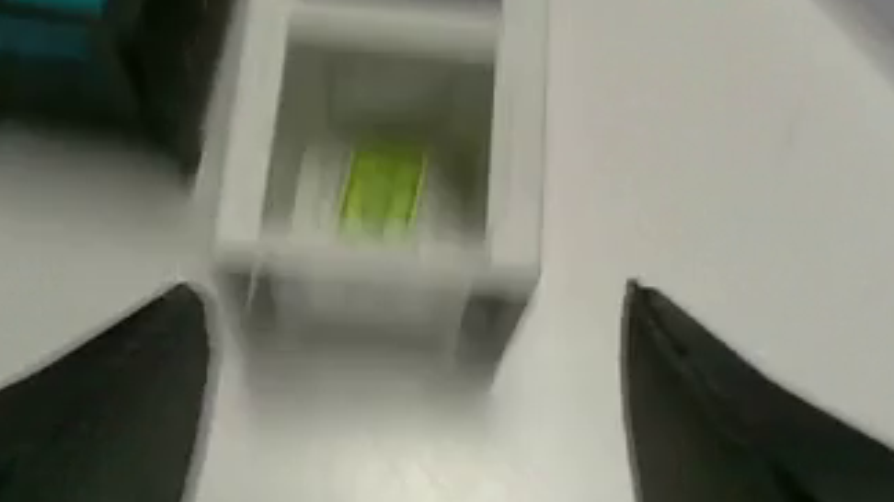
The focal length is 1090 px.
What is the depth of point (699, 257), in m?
0.484
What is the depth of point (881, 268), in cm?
48.7
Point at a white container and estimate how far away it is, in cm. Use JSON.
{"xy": [379, 213], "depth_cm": 45.1}
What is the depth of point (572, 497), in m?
0.442
